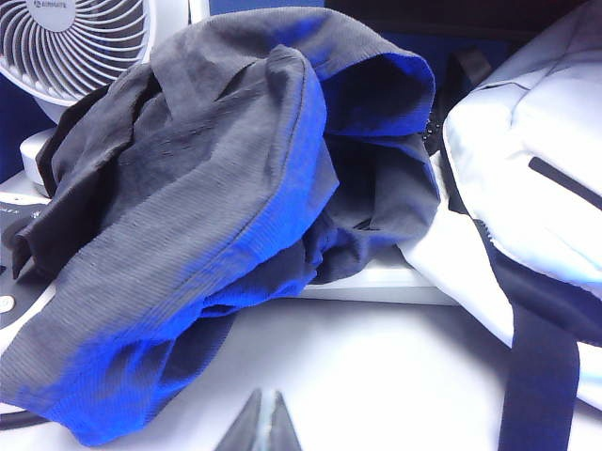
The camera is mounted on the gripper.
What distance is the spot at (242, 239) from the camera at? 18.0 cm.
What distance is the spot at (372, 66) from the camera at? 28.2 cm.
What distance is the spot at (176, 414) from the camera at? 25.5 cm.
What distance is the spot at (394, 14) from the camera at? 51.2 cm.
